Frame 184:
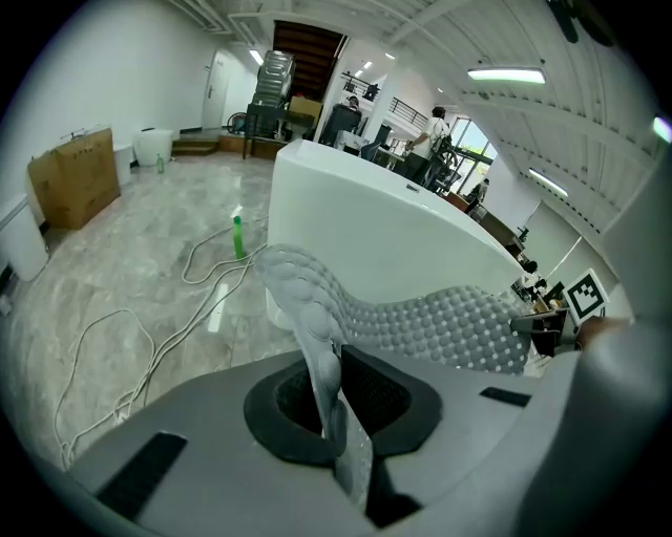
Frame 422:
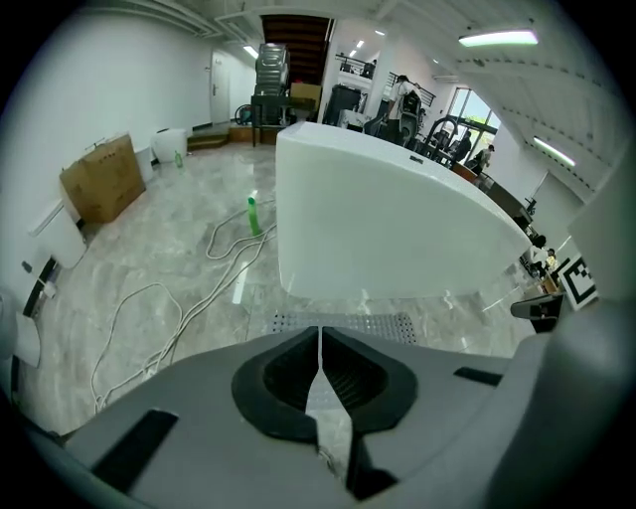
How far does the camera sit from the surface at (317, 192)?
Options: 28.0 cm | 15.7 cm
28.0 cm
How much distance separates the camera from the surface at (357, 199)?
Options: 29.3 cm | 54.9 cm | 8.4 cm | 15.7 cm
29.3 cm
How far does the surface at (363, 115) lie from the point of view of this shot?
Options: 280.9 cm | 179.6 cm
179.6 cm
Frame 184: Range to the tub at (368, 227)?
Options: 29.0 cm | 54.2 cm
29.0 cm
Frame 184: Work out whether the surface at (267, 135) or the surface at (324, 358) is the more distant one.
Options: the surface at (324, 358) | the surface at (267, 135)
the surface at (267, 135)
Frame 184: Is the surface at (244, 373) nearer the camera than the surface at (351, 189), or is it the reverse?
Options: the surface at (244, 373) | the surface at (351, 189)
the surface at (244, 373)
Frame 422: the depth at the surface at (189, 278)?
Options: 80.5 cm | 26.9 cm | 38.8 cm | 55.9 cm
55.9 cm
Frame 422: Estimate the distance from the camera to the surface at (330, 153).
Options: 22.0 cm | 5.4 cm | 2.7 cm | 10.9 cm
22.0 cm
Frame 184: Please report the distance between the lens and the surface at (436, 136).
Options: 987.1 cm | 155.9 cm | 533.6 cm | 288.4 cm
155.9 cm
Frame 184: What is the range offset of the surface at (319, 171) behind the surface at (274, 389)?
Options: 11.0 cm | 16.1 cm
16.1 cm
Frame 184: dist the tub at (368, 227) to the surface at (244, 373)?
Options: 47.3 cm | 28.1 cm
28.1 cm
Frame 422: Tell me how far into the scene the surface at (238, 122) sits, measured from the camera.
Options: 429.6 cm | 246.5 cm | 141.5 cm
246.5 cm
